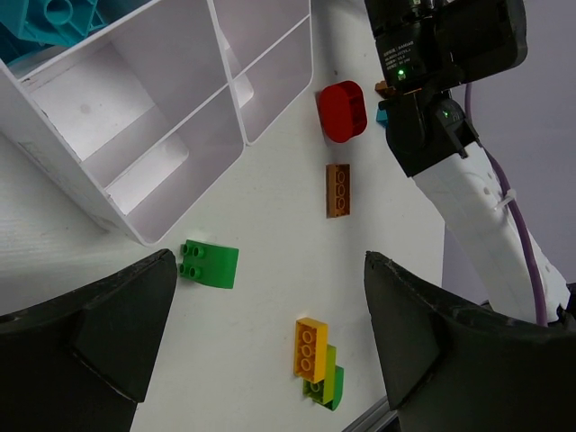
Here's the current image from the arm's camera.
(1) How far to go forward till I'm level with the blue plastic brick at (42, 22)?
Solution: 9.3 cm
(2) How far to go forward till I'm level with the brown lego at (337, 173)?
Solution: 23.0 cm
(3) How far do I shift left or right to line up with the blue plastic brick at (42, 22)?
Solution: left: 10.7 cm
(4) Give the lateral move that would center the gripper on the brown lego at (337, 173).
Solution: right: 7.0 cm
